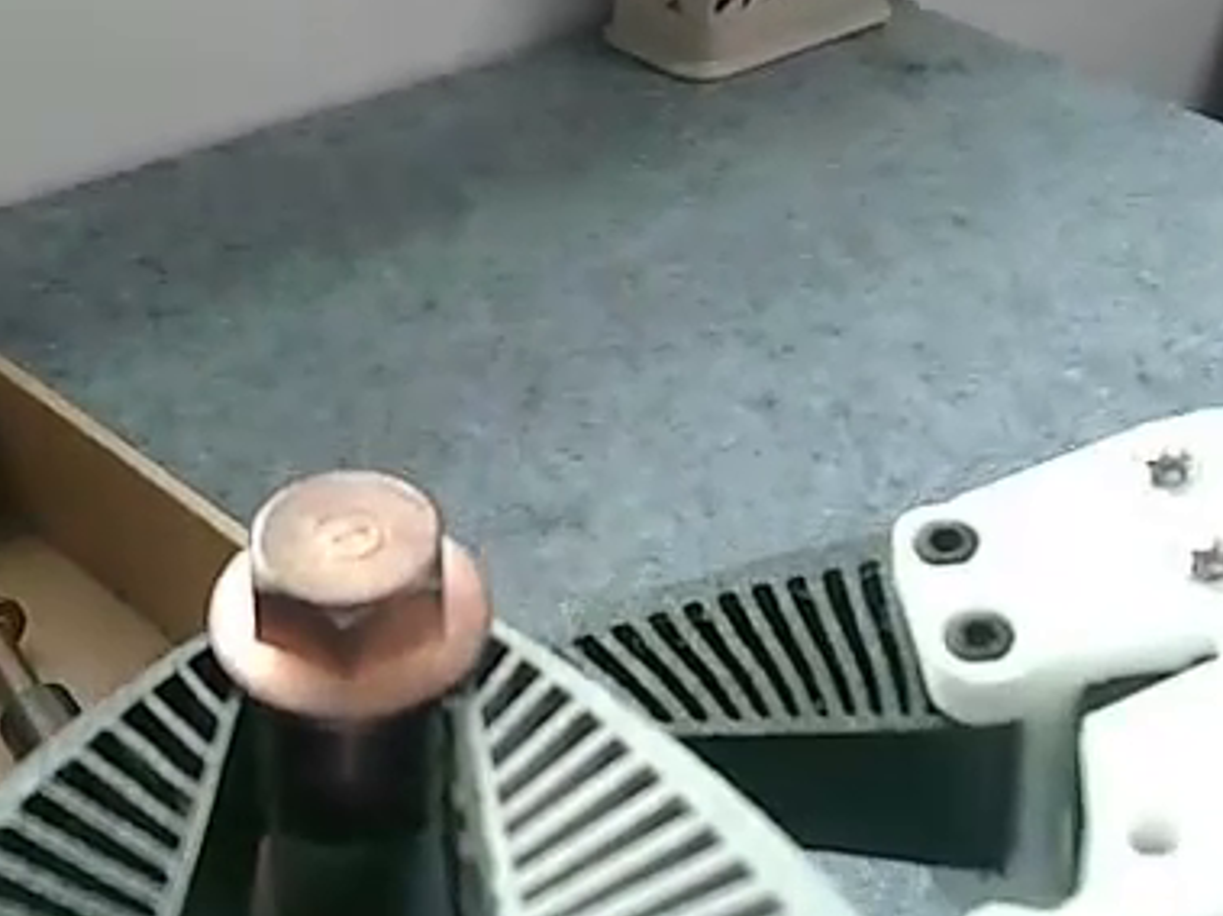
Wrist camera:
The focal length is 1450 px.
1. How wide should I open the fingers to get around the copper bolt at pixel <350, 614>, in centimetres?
2 centimetres
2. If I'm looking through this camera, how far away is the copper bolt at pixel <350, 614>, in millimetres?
110 millimetres
